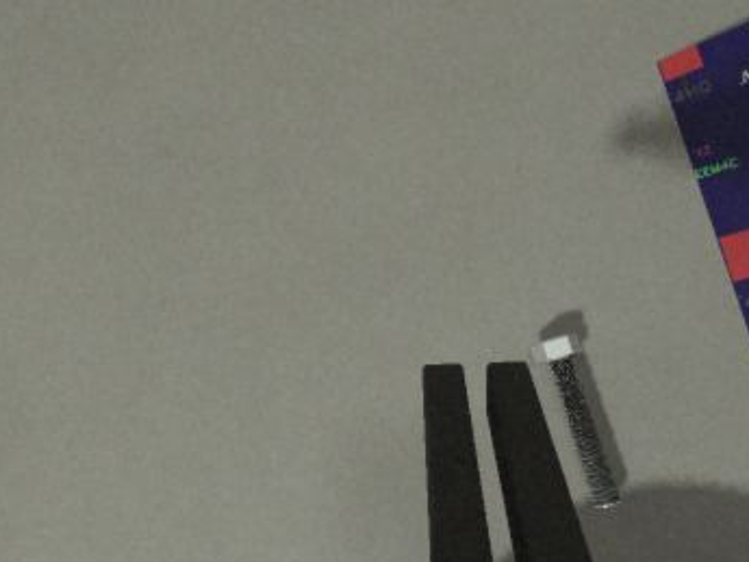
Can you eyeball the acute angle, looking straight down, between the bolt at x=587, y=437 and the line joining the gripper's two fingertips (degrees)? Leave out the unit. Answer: 77
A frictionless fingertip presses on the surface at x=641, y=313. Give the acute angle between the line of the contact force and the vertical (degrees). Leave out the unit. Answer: 0
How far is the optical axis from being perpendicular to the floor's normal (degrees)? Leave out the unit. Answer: 74
